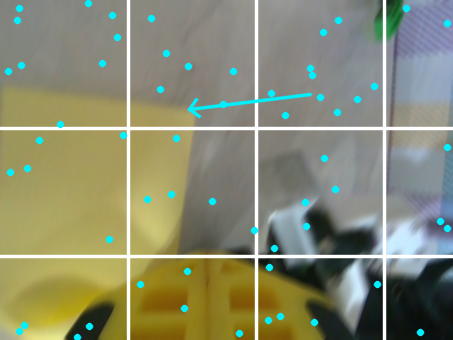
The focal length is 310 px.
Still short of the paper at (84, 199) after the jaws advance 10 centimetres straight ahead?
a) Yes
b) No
b

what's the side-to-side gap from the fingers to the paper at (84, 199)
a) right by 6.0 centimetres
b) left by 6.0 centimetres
b

